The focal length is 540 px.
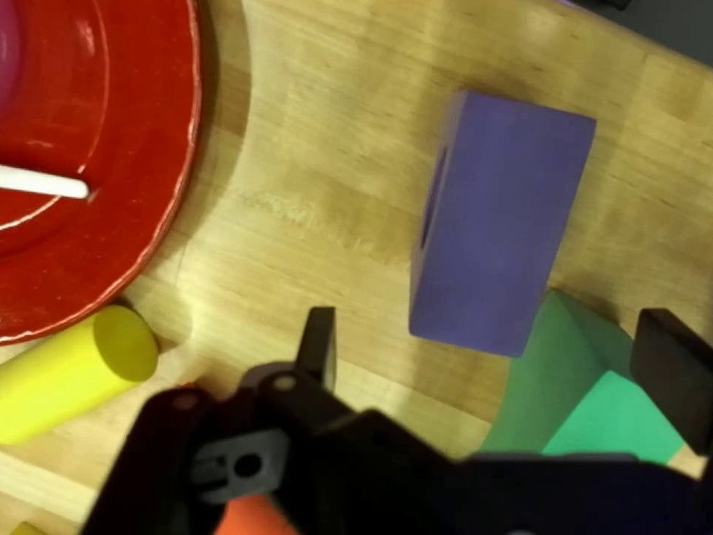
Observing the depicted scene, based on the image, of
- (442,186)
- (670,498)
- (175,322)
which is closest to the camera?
(670,498)

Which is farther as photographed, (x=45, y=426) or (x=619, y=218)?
(x=45, y=426)

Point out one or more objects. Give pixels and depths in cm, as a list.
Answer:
- yellow cylinder (63,376): 23.9 cm
- green arch block (555,378): 19.2 cm
- red plate (142,193): 22.9 cm

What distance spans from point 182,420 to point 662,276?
0.21m

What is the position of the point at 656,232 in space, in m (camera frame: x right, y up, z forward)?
(0.127, 0.015, 0.224)

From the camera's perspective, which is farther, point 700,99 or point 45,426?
point 45,426

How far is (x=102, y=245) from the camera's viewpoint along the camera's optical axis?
238 mm

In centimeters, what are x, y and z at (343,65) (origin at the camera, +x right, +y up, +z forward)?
(-0.5, 8.2, 22.1)

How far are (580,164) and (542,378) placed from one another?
89mm

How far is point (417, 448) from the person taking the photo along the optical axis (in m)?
0.09

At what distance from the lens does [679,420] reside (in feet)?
0.43

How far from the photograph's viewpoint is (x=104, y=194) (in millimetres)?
238

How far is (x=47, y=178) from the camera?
0.785 feet

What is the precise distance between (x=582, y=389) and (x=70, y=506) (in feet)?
0.94

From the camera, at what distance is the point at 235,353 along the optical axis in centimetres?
26.8

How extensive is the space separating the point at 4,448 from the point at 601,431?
30.3 cm

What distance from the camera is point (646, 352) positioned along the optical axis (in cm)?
14.9

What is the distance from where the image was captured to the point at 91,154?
24.1 centimetres
